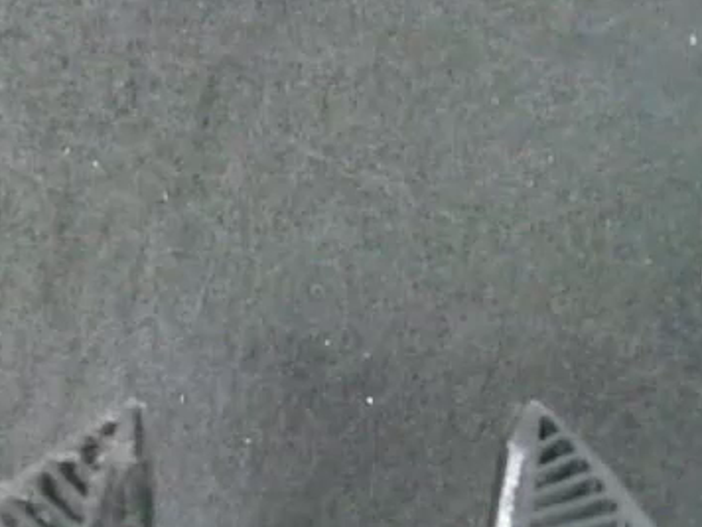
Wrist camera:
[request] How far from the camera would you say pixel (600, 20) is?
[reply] 166 mm
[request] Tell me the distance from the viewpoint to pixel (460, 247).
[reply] 157 mm
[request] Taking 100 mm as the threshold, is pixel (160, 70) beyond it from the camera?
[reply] yes
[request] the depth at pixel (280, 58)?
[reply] 161 mm
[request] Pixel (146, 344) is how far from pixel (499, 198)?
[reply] 66 mm
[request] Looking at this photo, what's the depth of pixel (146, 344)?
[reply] 151 mm
